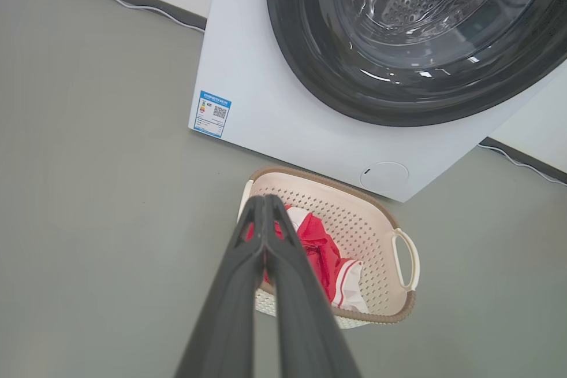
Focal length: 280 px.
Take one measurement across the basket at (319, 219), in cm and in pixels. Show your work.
Physical size ~ 32.7 cm
Opposite edges: (273, 167), (406, 316)
Size in pixels = sqrt((406 - 273)**2 + (316 - 167)**2) = 200 px
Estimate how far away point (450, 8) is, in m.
0.464
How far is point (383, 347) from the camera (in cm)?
54.6
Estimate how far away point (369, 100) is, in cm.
54.5
